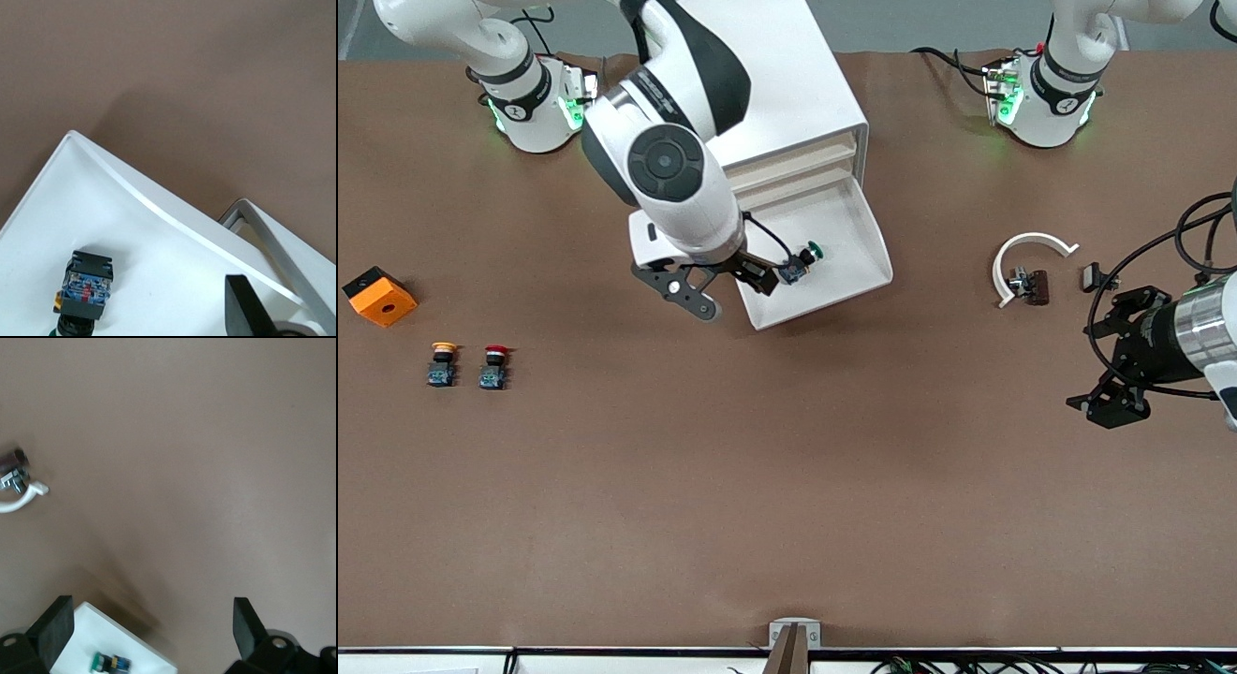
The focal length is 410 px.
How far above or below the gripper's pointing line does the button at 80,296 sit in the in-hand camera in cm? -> Approximately 7.6 centimetres down.
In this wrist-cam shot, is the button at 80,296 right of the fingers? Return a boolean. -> False
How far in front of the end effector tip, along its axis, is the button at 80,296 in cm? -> About 13.1 centimetres, forward only.
